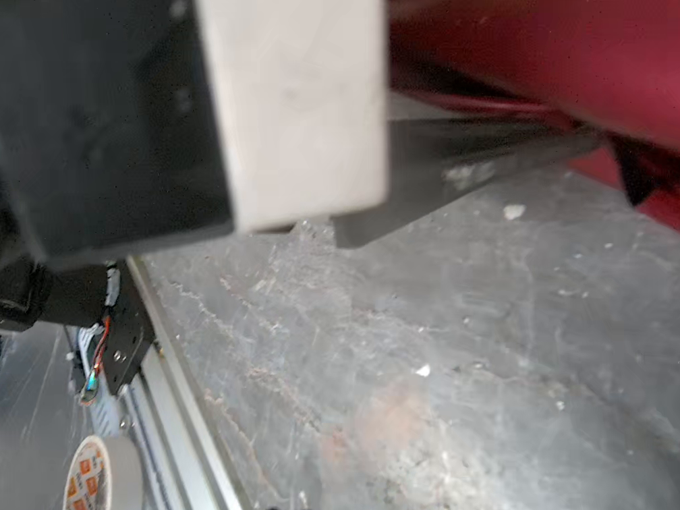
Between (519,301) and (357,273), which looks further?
(357,273)

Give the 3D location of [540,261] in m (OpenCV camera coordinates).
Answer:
(0.074, 0.003, 0.180)

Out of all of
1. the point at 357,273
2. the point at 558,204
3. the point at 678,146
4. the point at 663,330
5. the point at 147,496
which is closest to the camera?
the point at 678,146

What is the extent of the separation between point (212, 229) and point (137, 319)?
36.3 cm

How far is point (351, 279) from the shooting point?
0.783 feet

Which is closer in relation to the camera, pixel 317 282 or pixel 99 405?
pixel 317 282

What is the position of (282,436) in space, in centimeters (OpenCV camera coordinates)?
(-3.3, 9.4, 24.4)

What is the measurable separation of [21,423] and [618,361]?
653mm

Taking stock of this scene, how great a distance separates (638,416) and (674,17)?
0.110 metres

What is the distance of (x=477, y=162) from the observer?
134mm

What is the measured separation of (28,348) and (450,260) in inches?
25.05

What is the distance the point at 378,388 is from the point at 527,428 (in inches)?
2.59

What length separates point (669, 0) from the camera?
0.092 m

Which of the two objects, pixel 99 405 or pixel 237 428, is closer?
pixel 237 428

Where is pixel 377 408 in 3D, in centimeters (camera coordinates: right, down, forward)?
(1.6, 6.7, 21.0)

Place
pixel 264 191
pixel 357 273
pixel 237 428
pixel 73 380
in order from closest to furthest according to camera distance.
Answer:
1. pixel 264 191
2. pixel 357 273
3. pixel 237 428
4. pixel 73 380

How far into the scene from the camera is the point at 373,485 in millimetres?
201

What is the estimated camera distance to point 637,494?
145 mm

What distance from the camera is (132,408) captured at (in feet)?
1.157

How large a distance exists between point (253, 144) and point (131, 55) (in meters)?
0.015

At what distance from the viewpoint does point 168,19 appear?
0.045 meters

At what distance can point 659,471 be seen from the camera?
0.469 ft

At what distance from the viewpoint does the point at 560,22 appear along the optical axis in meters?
0.105
